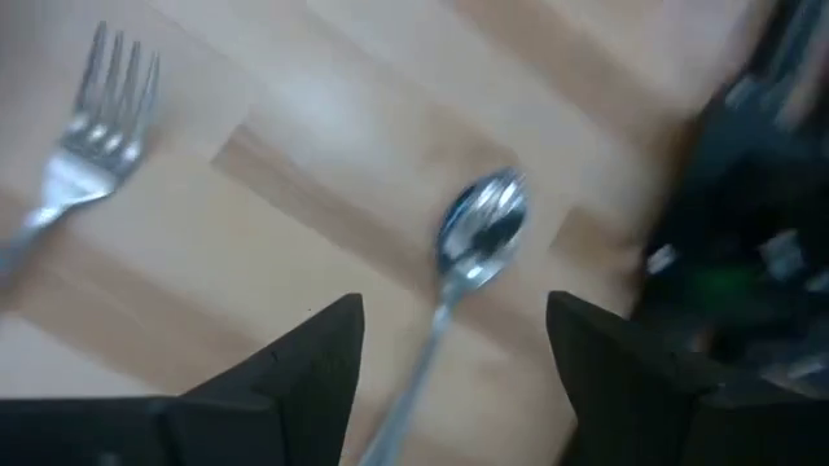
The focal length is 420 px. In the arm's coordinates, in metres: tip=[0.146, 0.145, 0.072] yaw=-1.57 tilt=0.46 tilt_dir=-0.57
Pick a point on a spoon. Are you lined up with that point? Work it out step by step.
Spoon: pixel (478, 232)
Where the gripper would land: (387, 279)
Error right in the image ~ 0.043 m
Error up in the image ~ 0.023 m
Image right, in the arm's axes = (cos(yaw), sin(yaw)) = (cos(-1.57), sin(-1.57)) = (0.001, -1.000)
Image up, in the arm's axes = (-sin(yaw), cos(yaw)) = (1.000, 0.001)
Move = error right * image right + error up * image up = 0.043 * (0.001, -1.000) + 0.023 * (1.000, 0.001) = (0.023, -0.043) m
New position = tip + move = (0.146, 0.145) + (0.023, -0.043) = (0.169, 0.102) m
Length of the move = sqrt(0.023**2 + (-0.043)**2) = 0.049 m
Lined up (within 0.02 m)? 0.049 >= 0.02, so no
